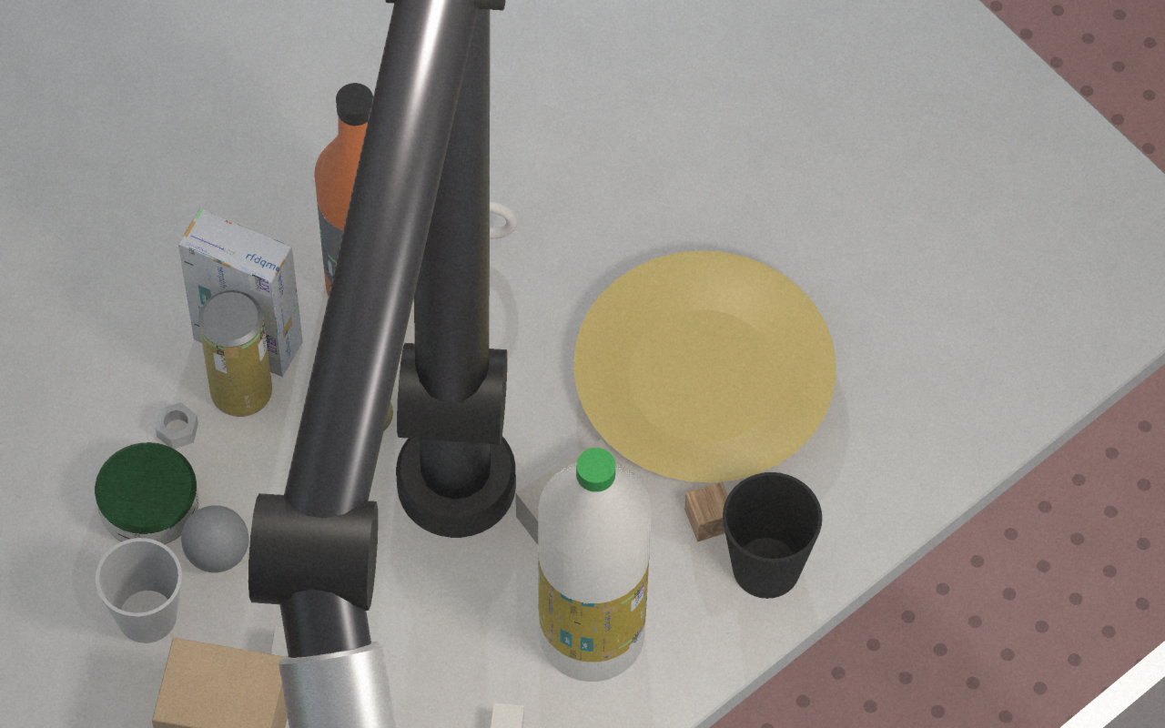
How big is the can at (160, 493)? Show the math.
Actual span ≈ 8.6 cm
Opposite edges: (95, 493), (197, 493)
Span in the image = 197 − 95 = 102 px
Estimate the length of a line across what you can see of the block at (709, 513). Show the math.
Actual span ≈ 4.2 cm
Opposite edges: (701, 488), (716, 535)
Span in the image = √((716 − 701)² + (535 − 488)²) = 49 px
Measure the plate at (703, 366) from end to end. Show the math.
Actual span ≈ 22.3 cm
Opposite edges: (573, 366), (835, 366)
Span in the image = 835 − 573 = 262 px
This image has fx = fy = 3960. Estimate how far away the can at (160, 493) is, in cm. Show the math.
Distance from the camera = focal length × actual span / span in the image = 3960 × 8.6 / 102 = 333.9 cm
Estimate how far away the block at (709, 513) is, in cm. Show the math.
Distance from the camera = focal length × actual span / span in the image = 3960 × 4.2 / 49 = 339.4 cm
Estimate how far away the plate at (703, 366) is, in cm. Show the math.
Distance from the camera = focal length × actual span / span in the image = 3960 × 22.3 / 262 = 337.1 cm
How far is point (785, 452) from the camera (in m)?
3.335
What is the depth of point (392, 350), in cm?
276.5
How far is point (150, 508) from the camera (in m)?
3.292
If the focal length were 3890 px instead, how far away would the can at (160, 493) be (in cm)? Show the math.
Distance from the camera = focal length × actual span / span in the image = 3890 × 8.6 / 102 = 328.0 cm
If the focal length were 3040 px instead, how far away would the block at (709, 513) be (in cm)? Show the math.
Distance from the camera = focal length × actual span / span in the image = 3040 × 4.2 / 49 = 260.6 cm
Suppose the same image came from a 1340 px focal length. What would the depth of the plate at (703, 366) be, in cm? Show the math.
Distance from the camera = focal length × actual span / span in the image = 1340 × 22.3 / 262 = 114.1 cm
